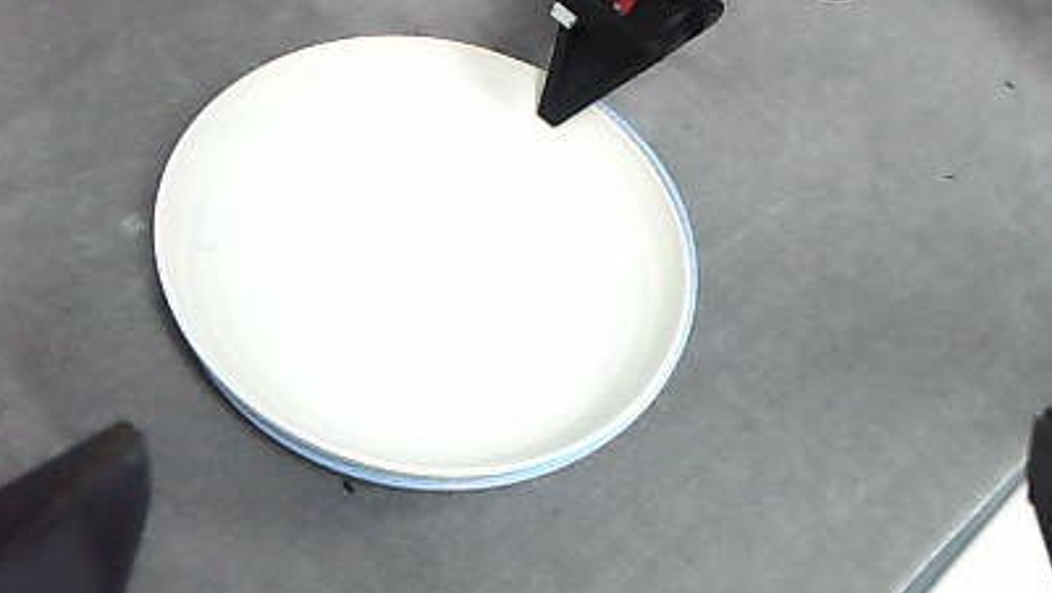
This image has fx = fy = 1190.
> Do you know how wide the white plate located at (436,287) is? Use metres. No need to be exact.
~0.21 metres
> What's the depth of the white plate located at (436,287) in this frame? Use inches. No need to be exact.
~18 inches
